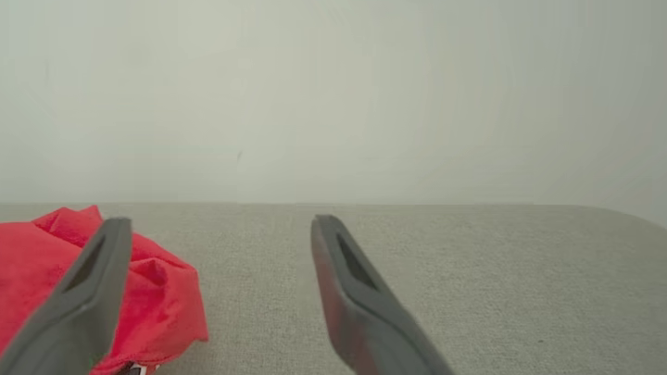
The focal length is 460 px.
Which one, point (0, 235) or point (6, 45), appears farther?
point (6, 45)

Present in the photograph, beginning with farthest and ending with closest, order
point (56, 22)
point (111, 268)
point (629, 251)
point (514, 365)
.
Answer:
point (56, 22) → point (629, 251) → point (514, 365) → point (111, 268)

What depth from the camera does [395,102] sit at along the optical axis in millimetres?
613

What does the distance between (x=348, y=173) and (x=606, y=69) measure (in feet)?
1.083

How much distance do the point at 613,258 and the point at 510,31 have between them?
0.953 feet

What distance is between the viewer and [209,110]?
1.953 feet

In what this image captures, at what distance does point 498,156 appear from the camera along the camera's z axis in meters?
0.654

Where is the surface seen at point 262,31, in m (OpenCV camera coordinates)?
(-0.087, -0.195, 0.562)

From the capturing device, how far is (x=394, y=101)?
612 millimetres

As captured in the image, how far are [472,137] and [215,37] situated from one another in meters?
0.357

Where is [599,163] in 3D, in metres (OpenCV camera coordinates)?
(0.340, -0.032, 0.667)

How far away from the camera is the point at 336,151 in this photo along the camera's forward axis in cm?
63.4

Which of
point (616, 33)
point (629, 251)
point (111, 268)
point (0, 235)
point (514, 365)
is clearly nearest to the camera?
point (111, 268)

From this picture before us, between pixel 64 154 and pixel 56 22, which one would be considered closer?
pixel 56 22

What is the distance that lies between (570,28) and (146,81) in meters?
0.522

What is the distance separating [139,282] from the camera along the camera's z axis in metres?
0.224

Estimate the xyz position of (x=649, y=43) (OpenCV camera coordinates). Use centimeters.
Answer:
(36.8, -17.0, 60.8)

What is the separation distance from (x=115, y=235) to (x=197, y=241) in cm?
31.5

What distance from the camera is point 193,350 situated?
281mm

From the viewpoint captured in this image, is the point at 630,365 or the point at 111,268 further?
the point at 630,365

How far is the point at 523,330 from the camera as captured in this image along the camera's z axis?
333 millimetres

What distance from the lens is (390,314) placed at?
8.3cm

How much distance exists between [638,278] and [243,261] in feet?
1.038
